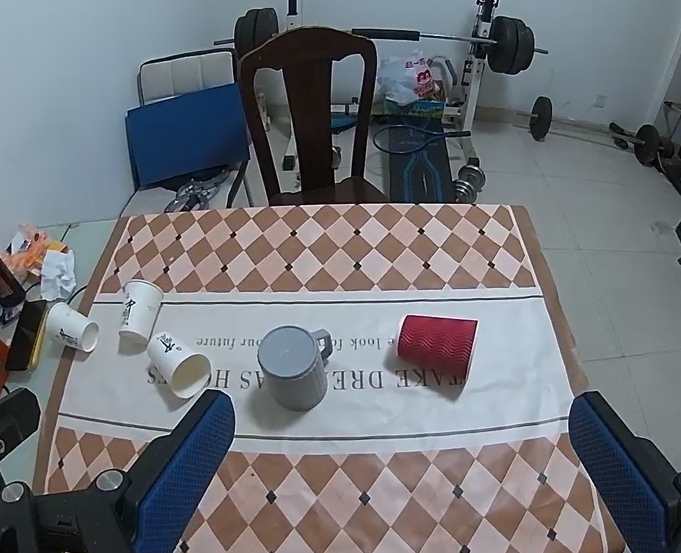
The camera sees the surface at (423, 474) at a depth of 0.466 metres.
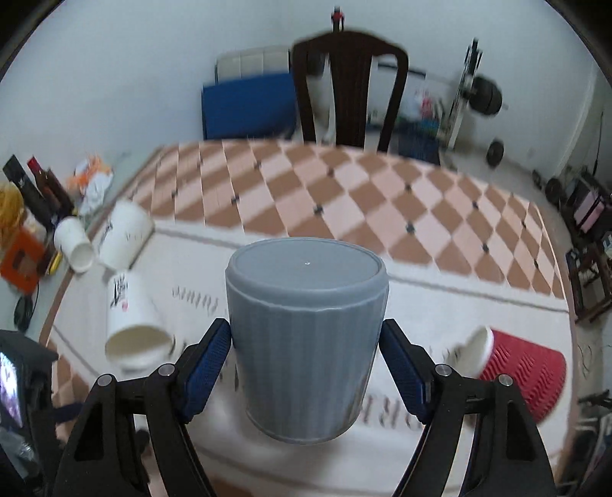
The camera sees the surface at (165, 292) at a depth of 0.228 metres.
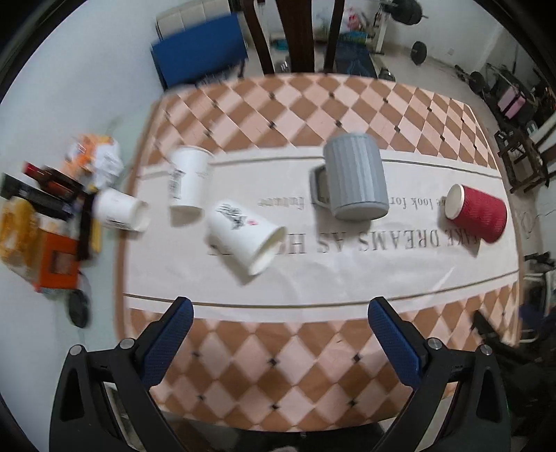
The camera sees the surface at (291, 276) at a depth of 0.289 metres.
